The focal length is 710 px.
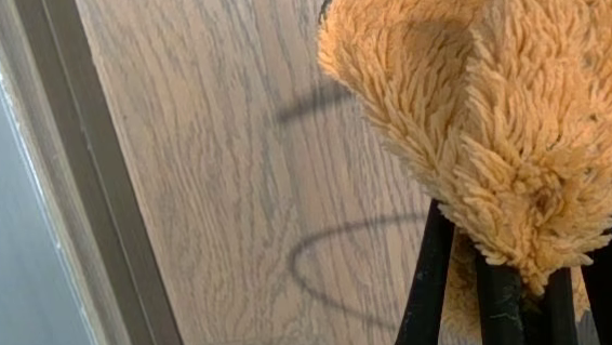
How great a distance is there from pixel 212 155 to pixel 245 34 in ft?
0.303

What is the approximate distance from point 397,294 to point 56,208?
0.242 meters

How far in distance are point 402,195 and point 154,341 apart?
0.215m

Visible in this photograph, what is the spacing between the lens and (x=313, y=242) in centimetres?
53.6

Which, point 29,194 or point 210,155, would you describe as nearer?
point 29,194

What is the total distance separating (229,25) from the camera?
48.0 centimetres

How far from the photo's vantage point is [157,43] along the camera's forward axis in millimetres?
496

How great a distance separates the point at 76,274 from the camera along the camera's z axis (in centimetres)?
49.3

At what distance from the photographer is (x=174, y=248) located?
1.834 feet

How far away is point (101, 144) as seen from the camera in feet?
1.677

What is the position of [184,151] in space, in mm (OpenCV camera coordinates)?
(-82, -14, 524)

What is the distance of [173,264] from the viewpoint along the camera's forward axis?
1.853 ft

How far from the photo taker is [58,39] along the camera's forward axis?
1.571 ft

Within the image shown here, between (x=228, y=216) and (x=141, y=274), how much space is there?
75 mm

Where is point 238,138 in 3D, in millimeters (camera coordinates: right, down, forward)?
(-45, -23, 512)

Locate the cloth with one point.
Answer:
(559, 27)
